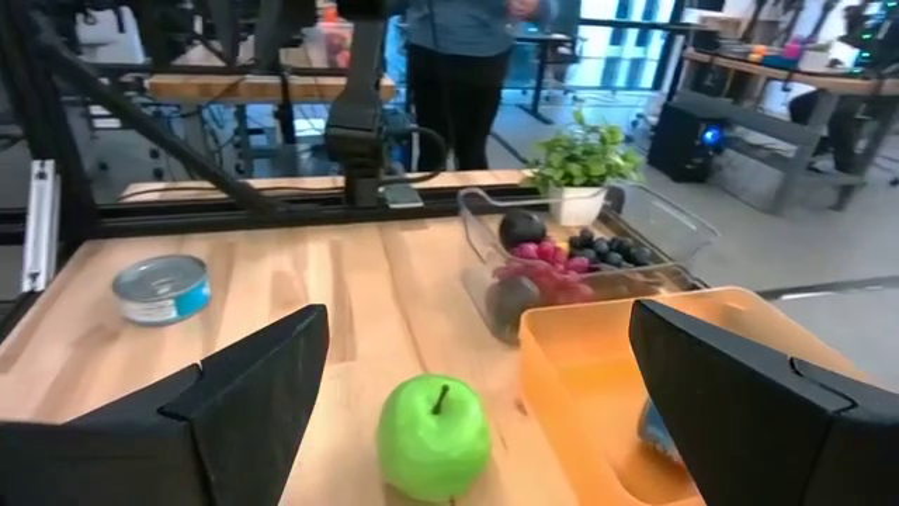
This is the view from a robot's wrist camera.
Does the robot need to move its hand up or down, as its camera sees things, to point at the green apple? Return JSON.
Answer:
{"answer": "down"}
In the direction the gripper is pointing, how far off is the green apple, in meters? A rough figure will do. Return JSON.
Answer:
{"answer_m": 0.14}
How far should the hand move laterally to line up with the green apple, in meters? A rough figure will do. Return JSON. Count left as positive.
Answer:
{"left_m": 0.02}
